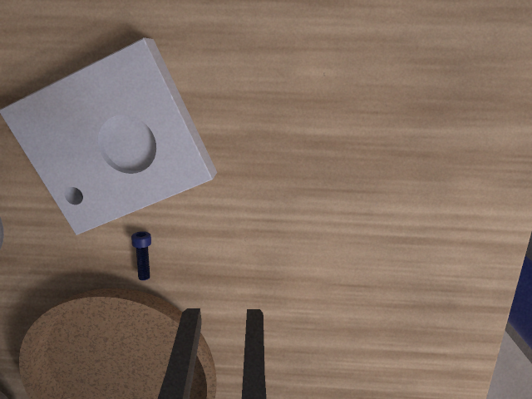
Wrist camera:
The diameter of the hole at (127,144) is 26 millimetres.
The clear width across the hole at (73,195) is 9 millimetres.
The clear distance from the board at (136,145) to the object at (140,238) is 12 millimetres.
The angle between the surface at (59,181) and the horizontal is 0 deg.
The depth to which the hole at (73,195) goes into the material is 11 millimetres.
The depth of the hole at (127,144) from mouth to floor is 5 millimetres.
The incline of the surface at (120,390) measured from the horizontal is 0 deg.
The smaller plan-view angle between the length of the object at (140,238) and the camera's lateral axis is 88 deg.
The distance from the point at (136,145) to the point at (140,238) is 46 millimetres.
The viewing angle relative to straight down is 19 deg.
